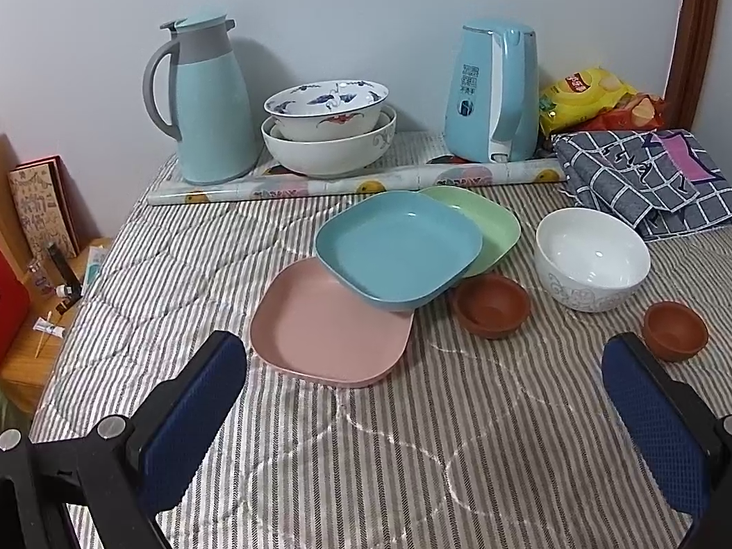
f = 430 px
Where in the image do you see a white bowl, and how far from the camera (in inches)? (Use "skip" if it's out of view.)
(592, 259), 17.3 inches
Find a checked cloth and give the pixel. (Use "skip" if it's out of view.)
(648, 172)
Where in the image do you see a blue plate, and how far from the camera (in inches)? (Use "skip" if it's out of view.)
(398, 249), 17.0 inches
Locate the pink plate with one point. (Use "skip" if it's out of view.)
(328, 336)
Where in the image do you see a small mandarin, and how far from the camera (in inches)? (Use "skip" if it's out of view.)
skip
